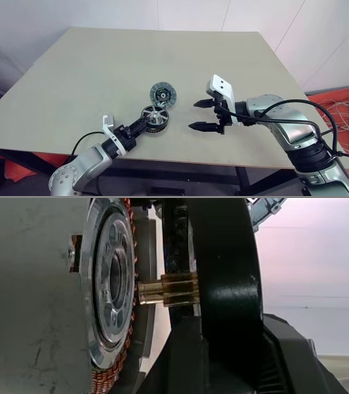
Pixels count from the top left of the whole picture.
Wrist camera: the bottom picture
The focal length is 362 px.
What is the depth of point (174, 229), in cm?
15.7
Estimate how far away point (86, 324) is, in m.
0.074
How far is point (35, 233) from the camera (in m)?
0.072
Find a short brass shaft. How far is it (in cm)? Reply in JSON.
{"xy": [165, 289], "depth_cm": 12.5}
